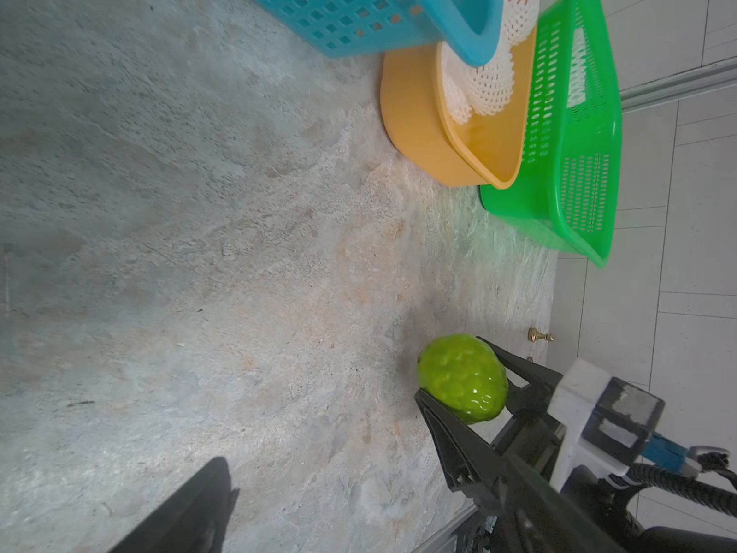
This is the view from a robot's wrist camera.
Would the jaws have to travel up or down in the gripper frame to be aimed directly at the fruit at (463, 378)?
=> down
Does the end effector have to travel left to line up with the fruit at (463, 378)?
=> nope
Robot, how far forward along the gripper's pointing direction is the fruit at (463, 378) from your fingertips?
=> 5.0 in
